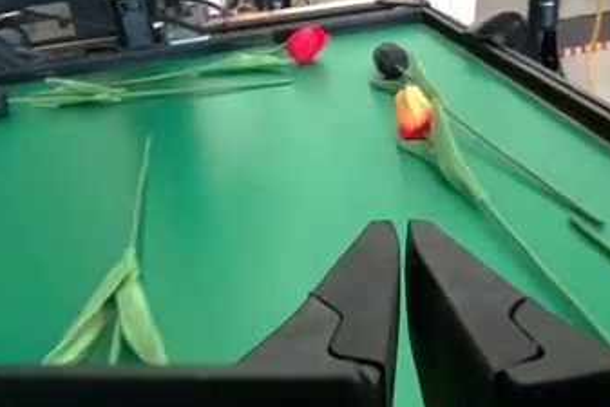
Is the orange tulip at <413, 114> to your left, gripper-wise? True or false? False
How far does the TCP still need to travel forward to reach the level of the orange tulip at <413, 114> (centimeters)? 35.9 centimetres
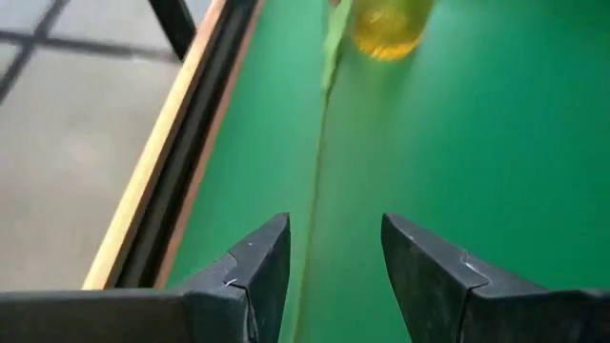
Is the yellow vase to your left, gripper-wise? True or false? False
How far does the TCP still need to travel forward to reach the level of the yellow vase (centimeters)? 17.1 centimetres
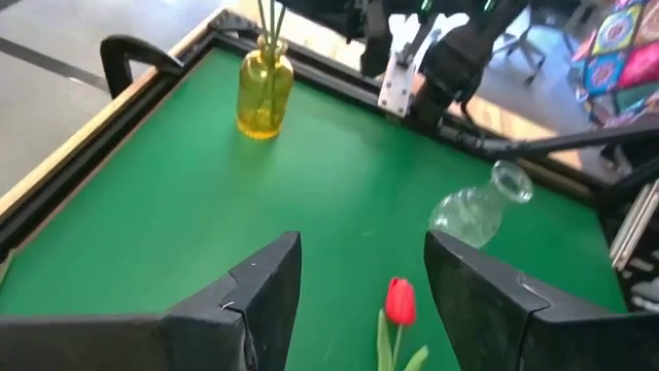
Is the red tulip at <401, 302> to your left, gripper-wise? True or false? False
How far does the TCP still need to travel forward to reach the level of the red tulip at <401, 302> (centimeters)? 19.2 centimetres
